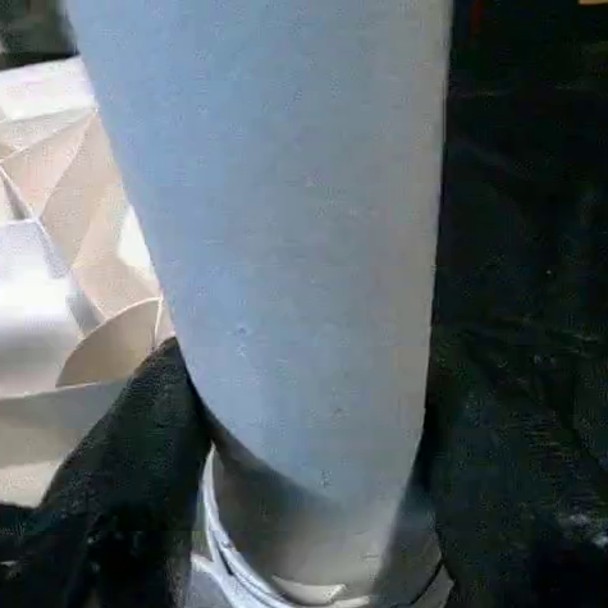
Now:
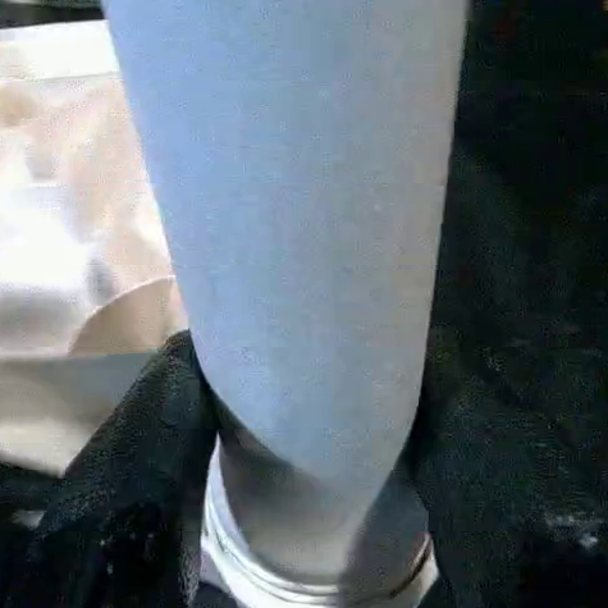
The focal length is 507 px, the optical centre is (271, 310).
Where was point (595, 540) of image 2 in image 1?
on the gripper
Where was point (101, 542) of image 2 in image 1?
on the gripper
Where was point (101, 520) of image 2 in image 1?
on the gripper
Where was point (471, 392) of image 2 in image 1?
on the gripper
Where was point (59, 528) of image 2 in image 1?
on the gripper
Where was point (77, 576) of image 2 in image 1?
on the gripper
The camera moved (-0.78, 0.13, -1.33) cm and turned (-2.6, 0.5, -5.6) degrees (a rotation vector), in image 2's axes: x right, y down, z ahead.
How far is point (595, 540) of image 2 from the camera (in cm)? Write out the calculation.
Match in image 1: it moves with the camera, so can't triangulate
Estimated depth ≈ 5.9 cm
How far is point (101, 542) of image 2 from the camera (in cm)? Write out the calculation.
Match in image 1: it moves with the camera, so can't triangulate
Estimated depth ≈ 6.1 cm
